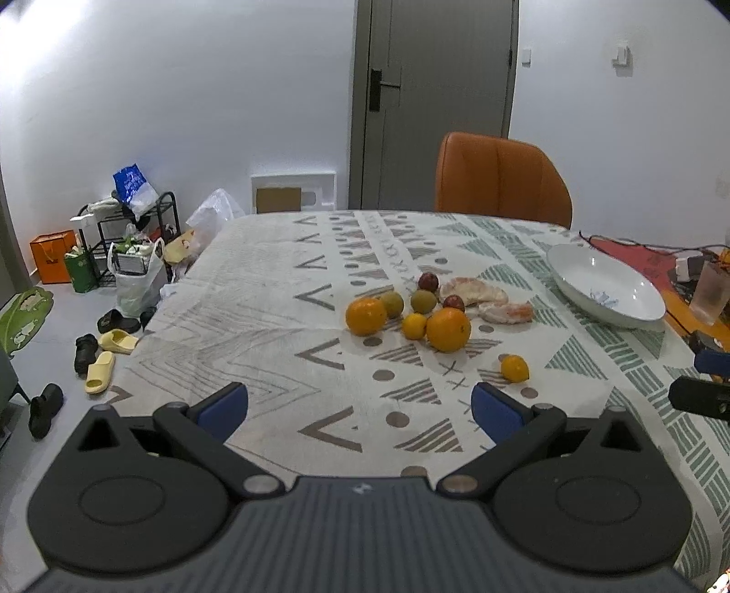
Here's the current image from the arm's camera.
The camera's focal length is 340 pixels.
**Question:** Which side of the white plate near x=599, y=283 is the red fruit near x=429, y=281 on in the image, left or right?
a) left b) right
**Answer:** a

**Question:** To reach the white plate near x=599, y=283, which way would the small orange near x=366, y=315 need to slide across the image, right or left?
a) left b) right
**Answer:** b

**Question:** Consider the white plate near x=599, y=283. Is the large orange near x=450, y=326 to its right or its left in the image?
a) right b) left
**Answer:** b

**Question:** Would the gripper, opening to 20 mm, be wide enough for the small orange near x=366, y=315?
a) No b) Yes
**Answer:** a

